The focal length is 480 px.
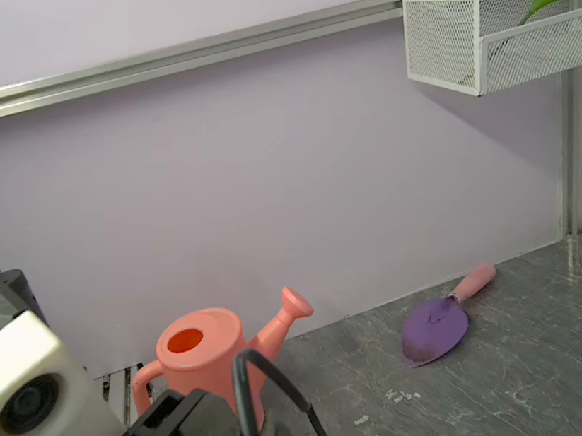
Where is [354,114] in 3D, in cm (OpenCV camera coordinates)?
(8.5, -13.6, 65.7)

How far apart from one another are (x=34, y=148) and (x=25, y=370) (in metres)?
0.49

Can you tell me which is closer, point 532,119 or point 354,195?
point 354,195

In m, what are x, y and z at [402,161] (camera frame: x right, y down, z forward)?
(0.159, -0.079, 0.705)

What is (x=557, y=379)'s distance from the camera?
1.804 feet

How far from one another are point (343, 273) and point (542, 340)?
0.848 ft

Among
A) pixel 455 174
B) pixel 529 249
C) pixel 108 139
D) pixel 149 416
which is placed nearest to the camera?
pixel 149 416

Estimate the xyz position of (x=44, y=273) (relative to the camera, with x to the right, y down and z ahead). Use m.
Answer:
(-0.317, 0.066, 0.591)

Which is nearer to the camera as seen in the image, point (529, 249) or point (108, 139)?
point (108, 139)

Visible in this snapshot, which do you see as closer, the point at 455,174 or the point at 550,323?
the point at 550,323

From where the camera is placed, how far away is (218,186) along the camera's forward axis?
24.72 inches

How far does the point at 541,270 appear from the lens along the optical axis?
2.380 feet

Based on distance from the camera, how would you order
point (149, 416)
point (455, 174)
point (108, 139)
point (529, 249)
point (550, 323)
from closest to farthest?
point (149, 416), point (108, 139), point (550, 323), point (455, 174), point (529, 249)

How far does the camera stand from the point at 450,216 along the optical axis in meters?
0.76

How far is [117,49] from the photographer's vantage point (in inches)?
21.08

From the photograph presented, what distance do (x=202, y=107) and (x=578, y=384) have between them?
1.658ft

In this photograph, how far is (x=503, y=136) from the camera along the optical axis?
0.75 meters

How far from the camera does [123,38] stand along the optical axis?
53.4 centimetres

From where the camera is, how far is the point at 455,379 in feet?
1.88

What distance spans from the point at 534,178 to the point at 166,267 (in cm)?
58.5

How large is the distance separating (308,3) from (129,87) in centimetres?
24.4

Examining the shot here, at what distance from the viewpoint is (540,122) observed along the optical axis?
2.496 feet

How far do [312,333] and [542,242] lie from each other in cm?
42.8
